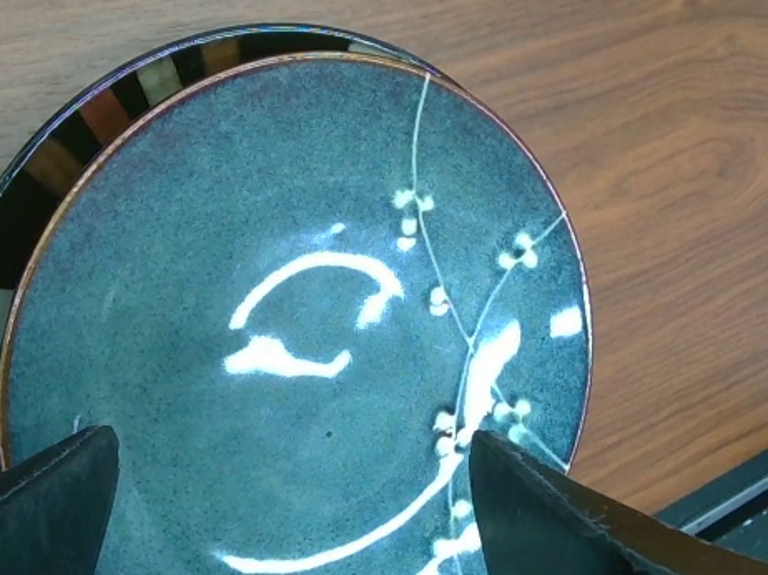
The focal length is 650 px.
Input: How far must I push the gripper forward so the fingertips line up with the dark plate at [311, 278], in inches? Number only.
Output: 3.1
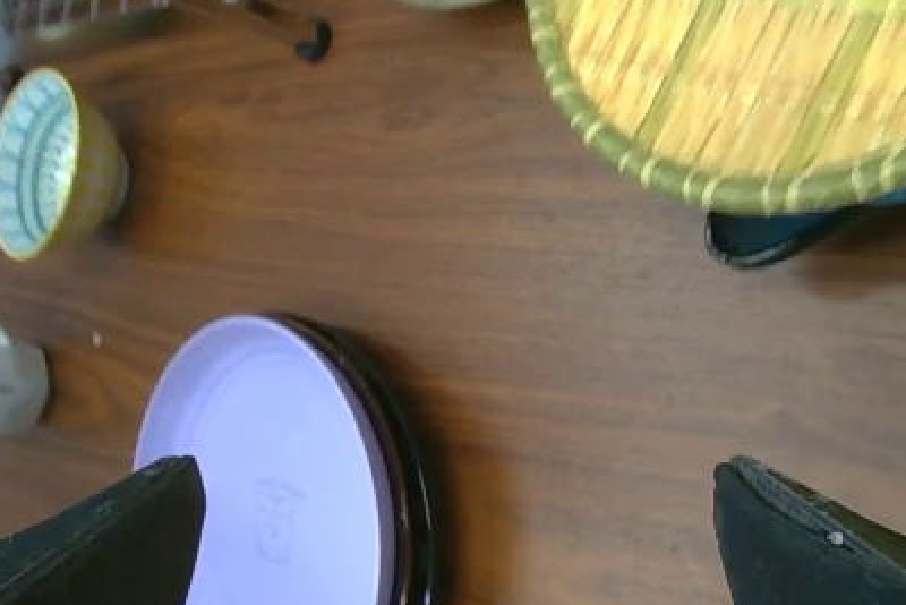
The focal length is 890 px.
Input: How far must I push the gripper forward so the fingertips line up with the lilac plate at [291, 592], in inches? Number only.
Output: 4.3
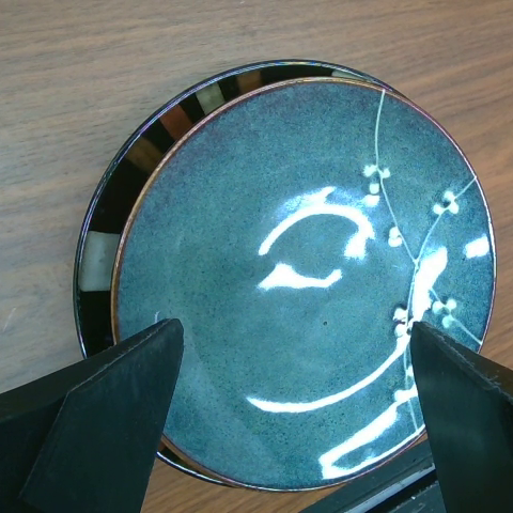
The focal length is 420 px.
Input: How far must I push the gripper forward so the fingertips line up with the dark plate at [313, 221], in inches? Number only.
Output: 3.2
